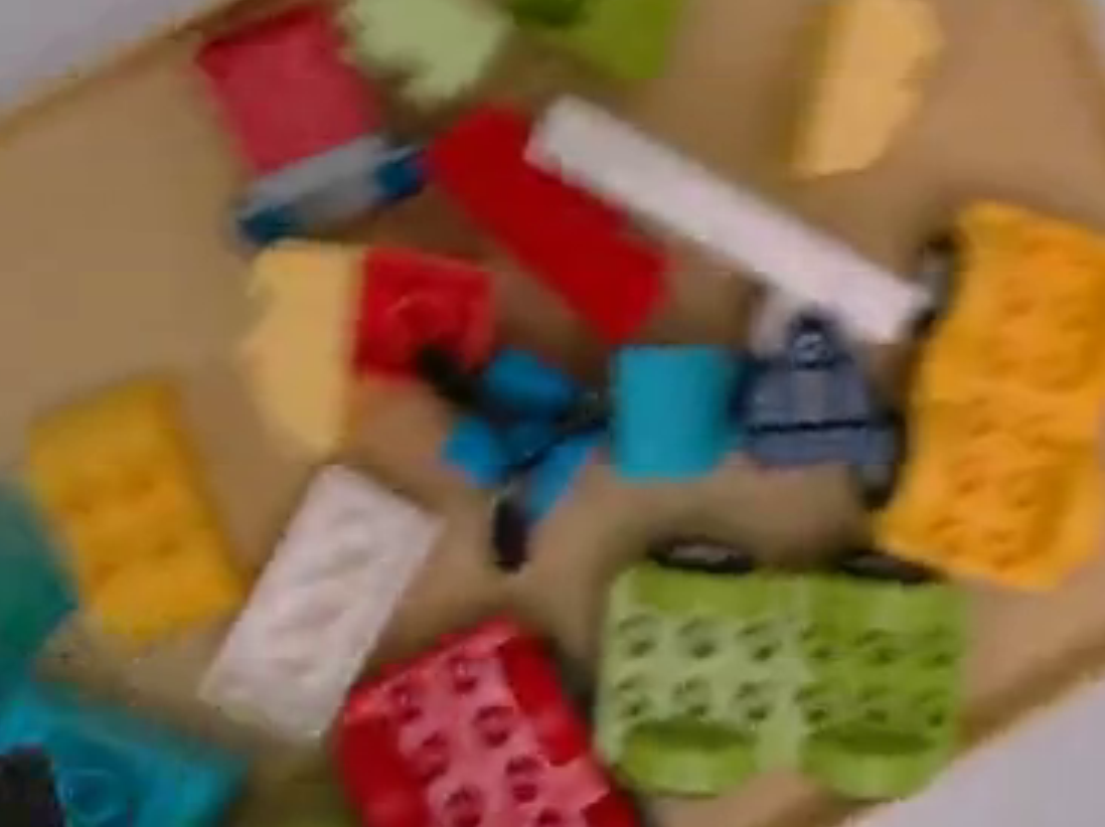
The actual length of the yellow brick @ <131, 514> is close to 6.4 cm.
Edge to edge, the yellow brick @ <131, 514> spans 3.8 cm.
